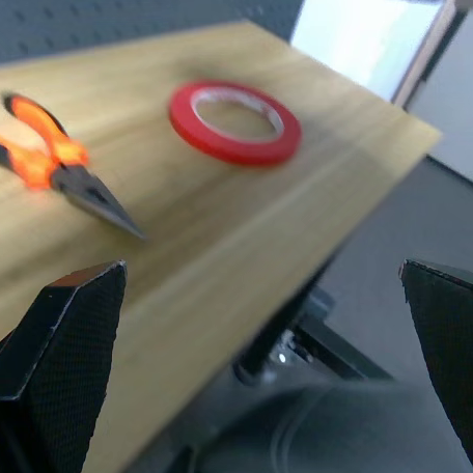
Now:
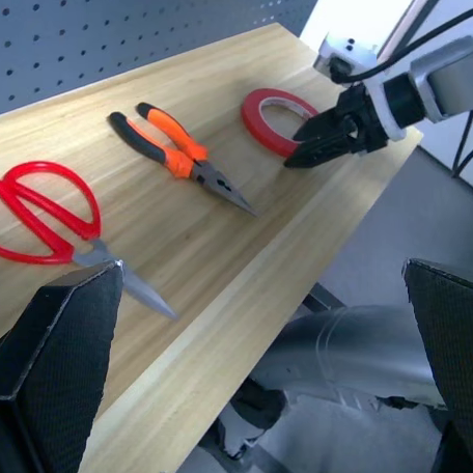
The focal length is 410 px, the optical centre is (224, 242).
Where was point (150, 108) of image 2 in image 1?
[18, 99]
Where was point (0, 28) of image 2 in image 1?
out of view
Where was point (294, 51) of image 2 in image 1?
[265, 47]
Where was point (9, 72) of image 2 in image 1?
out of view
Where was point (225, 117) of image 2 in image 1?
[144, 114]
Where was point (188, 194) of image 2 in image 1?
[45, 212]
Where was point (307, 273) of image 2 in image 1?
[224, 331]
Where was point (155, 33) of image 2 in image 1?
[45, 12]
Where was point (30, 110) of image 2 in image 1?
out of view
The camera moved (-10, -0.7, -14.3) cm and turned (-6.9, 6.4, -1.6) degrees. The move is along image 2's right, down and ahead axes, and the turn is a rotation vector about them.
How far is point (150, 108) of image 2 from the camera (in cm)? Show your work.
In image 1: (18, 99)
Lens distortion: small
With the camera's turn undone = (18, 99) rotated by (6.9, -6.4, 1.6) degrees = (-51, 21)
Shift in x = -51 - 150 = -201 px
Pixels from centre = -51 - 224 = -275 px
Depth = (focal length * move right - pixels from centre * move ahead) / shift = (410 * (-10) - (-275) * (-14.3)) / (-201) = (-4100 - 3932.5) / (-201) = -8032.5 / (-201) = 40.0 cm
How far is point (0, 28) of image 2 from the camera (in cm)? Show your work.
In image 1: out of view, so can't triangulate
Depth by eye ~ 28.5 cm
